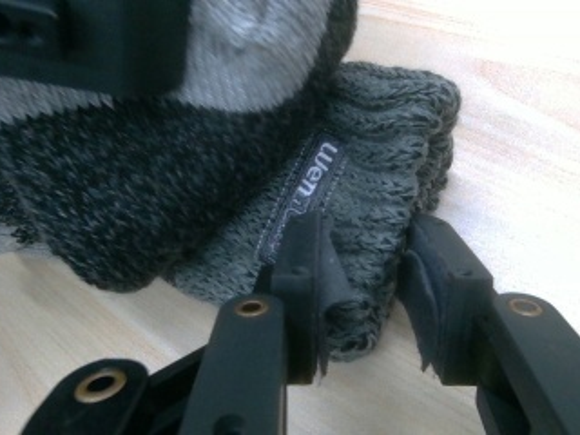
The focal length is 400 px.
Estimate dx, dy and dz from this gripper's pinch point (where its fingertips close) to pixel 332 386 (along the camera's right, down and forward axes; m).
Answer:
(-0.006, 0.045, 0.009)

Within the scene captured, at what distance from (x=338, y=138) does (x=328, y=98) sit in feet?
0.037

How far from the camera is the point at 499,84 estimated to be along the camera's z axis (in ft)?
0.423

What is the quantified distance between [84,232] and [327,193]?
0.194ft

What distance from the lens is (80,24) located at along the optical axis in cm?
6.5

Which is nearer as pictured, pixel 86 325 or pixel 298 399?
pixel 298 399

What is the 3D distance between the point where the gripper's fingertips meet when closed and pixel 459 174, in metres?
0.044

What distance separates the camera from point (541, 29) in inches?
5.09

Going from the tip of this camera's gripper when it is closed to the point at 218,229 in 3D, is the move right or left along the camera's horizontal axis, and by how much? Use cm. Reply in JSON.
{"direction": "left", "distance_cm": 4.0}

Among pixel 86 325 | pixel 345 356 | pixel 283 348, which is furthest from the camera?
pixel 86 325

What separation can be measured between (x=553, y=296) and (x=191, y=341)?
0.116 metres

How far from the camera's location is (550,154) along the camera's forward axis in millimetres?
117

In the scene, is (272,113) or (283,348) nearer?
(283,348)

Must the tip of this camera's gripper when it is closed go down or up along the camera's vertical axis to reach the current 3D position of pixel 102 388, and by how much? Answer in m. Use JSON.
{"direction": "down", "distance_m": 0.018}

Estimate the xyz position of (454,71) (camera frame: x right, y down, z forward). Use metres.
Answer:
(0.059, -0.052, 0.136)

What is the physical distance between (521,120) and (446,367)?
9.3cm

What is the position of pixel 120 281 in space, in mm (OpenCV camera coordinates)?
(-44, 17, 108)

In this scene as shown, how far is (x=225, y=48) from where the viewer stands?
0.078 m

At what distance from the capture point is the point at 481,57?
0.134 m

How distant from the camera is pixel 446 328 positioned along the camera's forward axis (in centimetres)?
6.9

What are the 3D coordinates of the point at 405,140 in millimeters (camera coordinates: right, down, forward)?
(26, -17, 85)

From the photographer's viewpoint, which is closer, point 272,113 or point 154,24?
point 154,24

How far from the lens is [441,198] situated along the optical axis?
0.125 meters

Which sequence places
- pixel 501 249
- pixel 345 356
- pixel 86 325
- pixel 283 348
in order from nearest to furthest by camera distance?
pixel 283 348
pixel 345 356
pixel 501 249
pixel 86 325

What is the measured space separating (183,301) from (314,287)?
0.089 meters

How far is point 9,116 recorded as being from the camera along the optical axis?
82mm

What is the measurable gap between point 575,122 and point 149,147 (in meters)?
0.126
